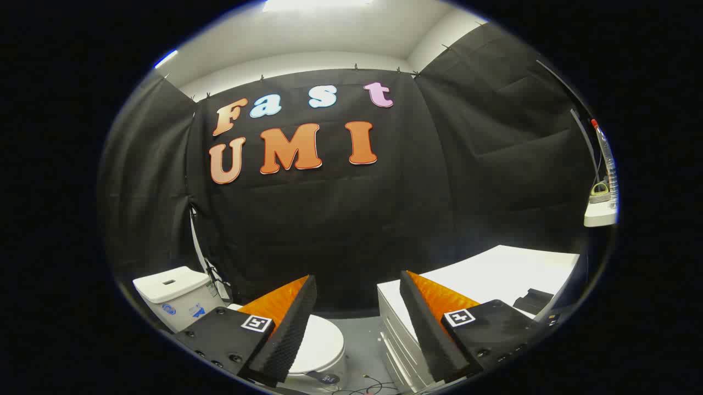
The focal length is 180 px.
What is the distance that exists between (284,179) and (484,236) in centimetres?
146.5

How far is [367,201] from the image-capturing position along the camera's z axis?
1152mm

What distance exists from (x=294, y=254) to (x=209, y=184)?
37.48 inches

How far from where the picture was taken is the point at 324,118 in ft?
3.729

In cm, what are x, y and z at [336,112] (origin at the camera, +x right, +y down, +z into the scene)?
(-14.8, -73.7, 114.6)

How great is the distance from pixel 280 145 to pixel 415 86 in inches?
52.22

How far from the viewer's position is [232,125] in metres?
1.048

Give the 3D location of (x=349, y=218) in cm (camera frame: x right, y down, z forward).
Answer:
(-4.9, 13.3, 114.1)

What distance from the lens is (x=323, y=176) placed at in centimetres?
112.8

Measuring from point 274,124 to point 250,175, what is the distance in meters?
0.472

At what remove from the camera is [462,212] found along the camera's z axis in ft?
3.788

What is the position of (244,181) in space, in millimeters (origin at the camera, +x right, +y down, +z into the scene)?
(-805, -155, 1076)

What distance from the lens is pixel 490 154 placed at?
0.860 metres

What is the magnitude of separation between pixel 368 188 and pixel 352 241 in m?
0.408

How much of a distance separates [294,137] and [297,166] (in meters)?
0.245

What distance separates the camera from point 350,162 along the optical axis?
1.146 metres

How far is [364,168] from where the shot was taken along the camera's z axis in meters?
1.156

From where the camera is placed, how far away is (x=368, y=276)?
3.799 ft
